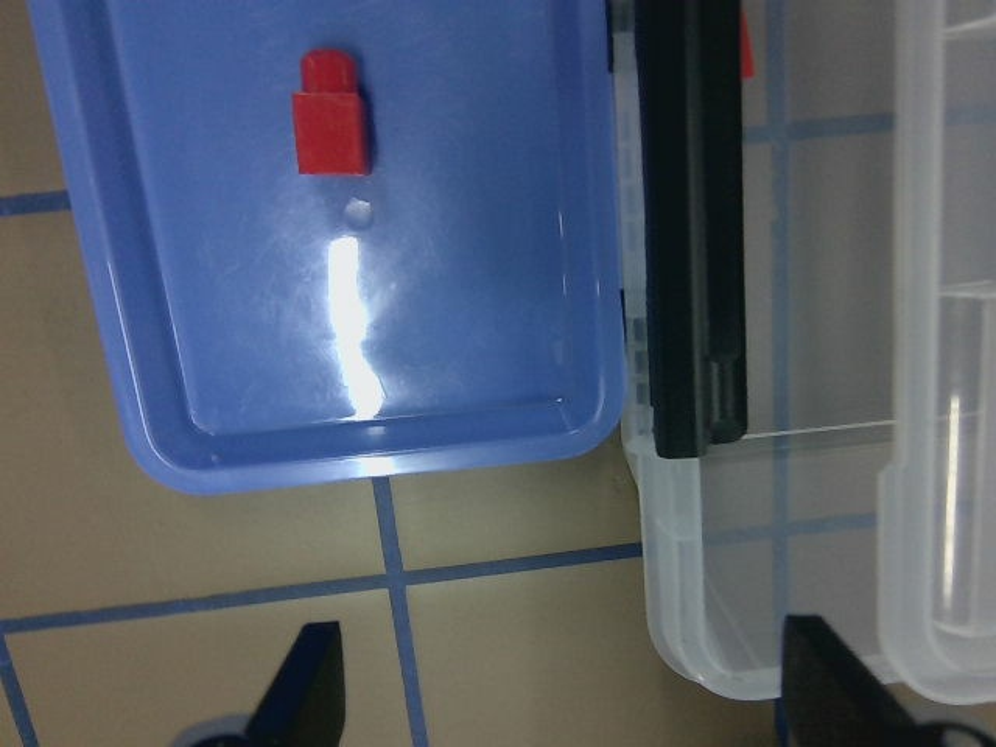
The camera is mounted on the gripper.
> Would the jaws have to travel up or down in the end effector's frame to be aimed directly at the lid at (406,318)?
up
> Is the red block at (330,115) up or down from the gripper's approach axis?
up
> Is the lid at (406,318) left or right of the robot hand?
left
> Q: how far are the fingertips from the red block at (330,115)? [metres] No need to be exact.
0.27 metres
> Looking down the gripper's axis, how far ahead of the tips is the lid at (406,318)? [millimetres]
244 millimetres
